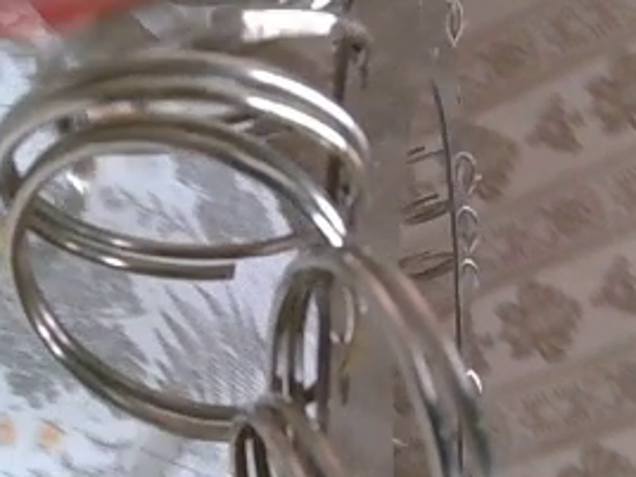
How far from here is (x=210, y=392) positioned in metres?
0.57

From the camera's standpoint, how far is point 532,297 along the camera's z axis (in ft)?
2.46

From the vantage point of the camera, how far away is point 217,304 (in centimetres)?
61.9

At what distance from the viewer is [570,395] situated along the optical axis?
0.73m

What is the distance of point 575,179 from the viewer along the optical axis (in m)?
0.74

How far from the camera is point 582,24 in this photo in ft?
2.45

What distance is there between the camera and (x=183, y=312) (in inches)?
22.78

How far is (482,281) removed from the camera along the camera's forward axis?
767 mm

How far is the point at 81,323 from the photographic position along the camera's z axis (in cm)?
48.3
